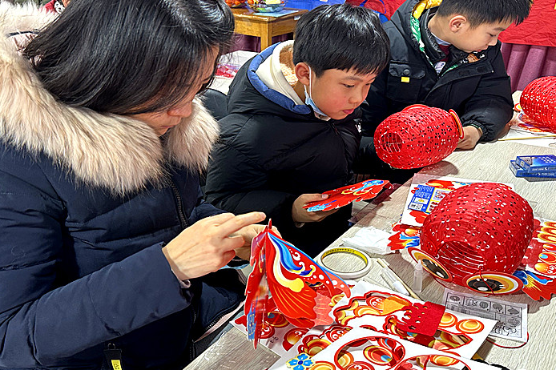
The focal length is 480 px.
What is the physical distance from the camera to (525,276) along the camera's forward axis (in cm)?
94

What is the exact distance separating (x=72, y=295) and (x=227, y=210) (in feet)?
1.99

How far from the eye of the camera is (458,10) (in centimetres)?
163

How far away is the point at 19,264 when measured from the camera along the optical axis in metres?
0.72

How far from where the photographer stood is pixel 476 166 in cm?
142

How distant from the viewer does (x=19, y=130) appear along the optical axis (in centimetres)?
70

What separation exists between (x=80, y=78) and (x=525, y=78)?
119 inches

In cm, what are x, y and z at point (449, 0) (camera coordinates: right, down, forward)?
(60, -65, 167)

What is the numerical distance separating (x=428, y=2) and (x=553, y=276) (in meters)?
1.24

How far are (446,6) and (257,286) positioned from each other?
1360 millimetres

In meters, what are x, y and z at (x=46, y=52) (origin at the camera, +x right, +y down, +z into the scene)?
(-0.35, -0.20, 0.73)

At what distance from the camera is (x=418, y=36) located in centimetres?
173

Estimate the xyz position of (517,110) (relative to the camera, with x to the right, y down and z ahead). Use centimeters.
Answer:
(94, -29, 187)

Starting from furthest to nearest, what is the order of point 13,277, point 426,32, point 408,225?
point 426,32
point 408,225
point 13,277

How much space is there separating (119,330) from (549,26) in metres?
3.04

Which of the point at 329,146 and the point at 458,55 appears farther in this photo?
the point at 458,55

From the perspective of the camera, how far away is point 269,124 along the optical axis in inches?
51.6

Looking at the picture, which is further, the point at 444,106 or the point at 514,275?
the point at 444,106

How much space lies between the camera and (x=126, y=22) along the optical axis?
679 millimetres

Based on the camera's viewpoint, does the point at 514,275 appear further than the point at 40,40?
Yes

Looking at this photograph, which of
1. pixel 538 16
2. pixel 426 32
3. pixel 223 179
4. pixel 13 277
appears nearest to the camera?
pixel 13 277

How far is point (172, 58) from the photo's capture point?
701 millimetres

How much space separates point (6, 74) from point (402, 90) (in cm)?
138
